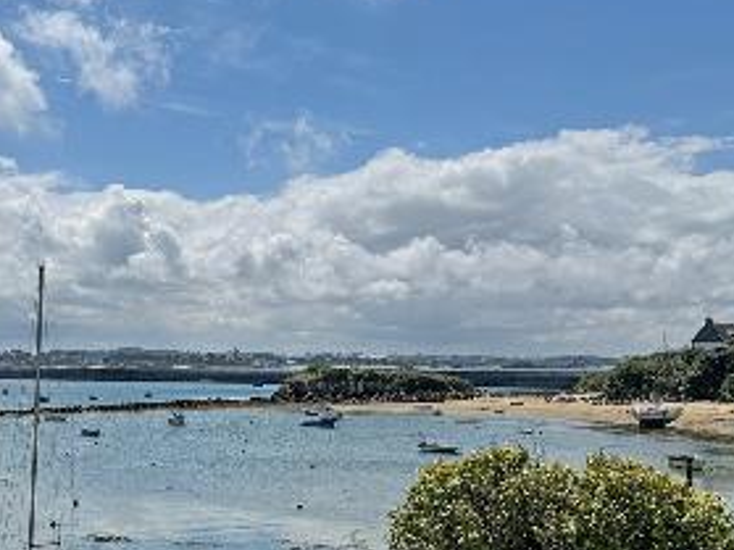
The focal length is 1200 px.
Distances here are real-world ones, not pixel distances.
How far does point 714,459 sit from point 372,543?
35.3 metres

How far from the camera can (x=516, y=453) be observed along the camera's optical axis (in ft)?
37.5

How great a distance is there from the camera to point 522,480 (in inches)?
440

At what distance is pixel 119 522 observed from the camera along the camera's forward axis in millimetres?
44849

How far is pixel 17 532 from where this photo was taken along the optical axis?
41814mm

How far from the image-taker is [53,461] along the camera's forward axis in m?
70.6

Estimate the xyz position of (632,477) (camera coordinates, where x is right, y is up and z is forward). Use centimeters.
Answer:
(240, -184, 1095)

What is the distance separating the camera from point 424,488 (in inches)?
450

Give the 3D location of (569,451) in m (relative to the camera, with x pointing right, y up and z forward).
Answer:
(12.70, -11.16, 76.08)

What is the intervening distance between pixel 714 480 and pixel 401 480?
1508 cm

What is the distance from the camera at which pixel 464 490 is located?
11304 millimetres

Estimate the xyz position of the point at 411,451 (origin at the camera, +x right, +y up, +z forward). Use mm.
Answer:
(2948, -11727, 79414)

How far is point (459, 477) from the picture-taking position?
37.3ft

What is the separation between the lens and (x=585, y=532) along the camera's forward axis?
10646mm
